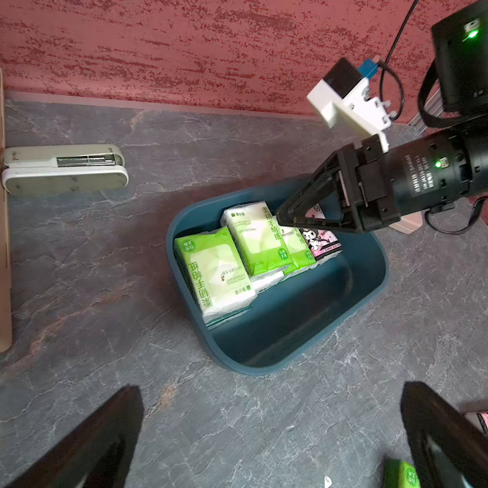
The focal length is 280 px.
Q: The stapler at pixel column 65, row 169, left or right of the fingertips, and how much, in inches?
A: Left 8.1 in.
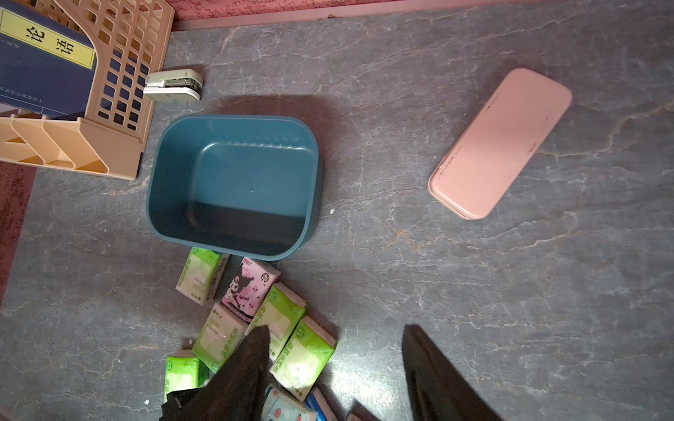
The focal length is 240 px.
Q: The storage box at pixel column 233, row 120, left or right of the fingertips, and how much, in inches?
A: Left 5.4 in.
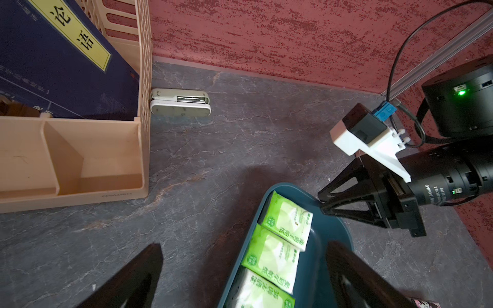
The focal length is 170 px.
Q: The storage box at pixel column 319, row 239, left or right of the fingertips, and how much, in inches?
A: Right 5.3 in.
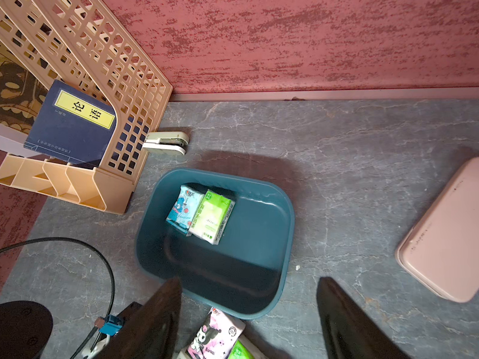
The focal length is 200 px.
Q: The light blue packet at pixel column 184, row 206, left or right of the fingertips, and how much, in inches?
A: Left 4.3 in.
